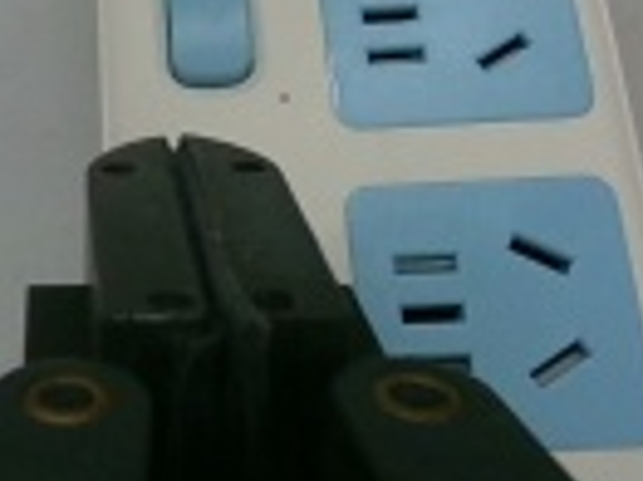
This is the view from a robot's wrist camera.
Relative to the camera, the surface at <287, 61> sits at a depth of 5.9 in.
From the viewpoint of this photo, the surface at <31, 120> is 6.8 in away.
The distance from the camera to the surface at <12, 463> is 2.5 in.
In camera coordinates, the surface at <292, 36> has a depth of 5.9 in.
